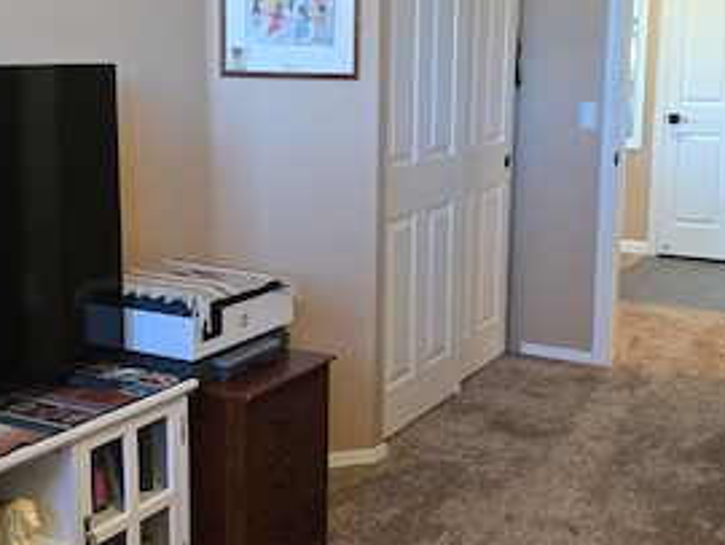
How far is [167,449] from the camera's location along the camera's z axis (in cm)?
267

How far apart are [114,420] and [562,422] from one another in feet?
7.37

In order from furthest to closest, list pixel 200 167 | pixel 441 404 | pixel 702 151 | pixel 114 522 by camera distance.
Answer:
1. pixel 702 151
2. pixel 441 404
3. pixel 200 167
4. pixel 114 522

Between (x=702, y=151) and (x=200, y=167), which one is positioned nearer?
(x=200, y=167)

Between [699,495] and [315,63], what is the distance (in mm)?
1844

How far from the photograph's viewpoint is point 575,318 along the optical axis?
16.5 ft

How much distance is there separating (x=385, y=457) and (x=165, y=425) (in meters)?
1.36

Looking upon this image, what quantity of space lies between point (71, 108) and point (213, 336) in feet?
2.14

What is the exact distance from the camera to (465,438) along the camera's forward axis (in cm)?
408

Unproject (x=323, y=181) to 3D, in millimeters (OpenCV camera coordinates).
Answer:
(-125, -294, 3576)

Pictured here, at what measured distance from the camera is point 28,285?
246 centimetres

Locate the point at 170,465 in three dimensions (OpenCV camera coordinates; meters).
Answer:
(-0.46, 0.46, 2.69)

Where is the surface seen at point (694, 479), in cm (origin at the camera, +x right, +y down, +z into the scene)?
(110, 69, 373)

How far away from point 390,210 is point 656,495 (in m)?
1.28

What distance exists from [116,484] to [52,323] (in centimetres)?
40

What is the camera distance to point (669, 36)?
7.54 metres

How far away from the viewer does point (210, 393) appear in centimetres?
275

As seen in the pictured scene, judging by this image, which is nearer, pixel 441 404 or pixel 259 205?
pixel 259 205

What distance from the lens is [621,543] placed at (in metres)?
3.24

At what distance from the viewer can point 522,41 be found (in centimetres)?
491

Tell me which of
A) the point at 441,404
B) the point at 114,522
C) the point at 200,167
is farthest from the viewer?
the point at 441,404

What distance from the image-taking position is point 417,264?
414 centimetres

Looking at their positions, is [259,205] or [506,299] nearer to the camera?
[259,205]
